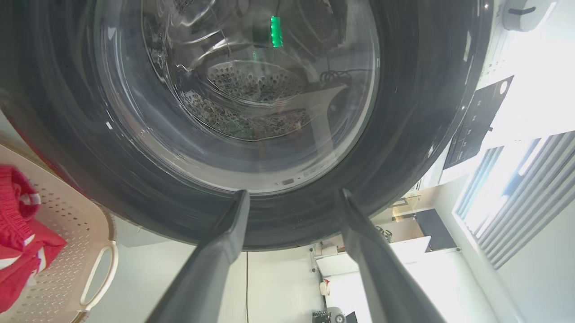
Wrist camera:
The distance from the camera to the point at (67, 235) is 31 centimetres.
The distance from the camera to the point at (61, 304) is 27 centimetres.
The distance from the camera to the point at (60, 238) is 30 centimetres.
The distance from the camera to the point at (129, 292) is 50 centimetres.
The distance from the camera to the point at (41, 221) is 28 centimetres.
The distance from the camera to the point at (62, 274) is 29 centimetres.
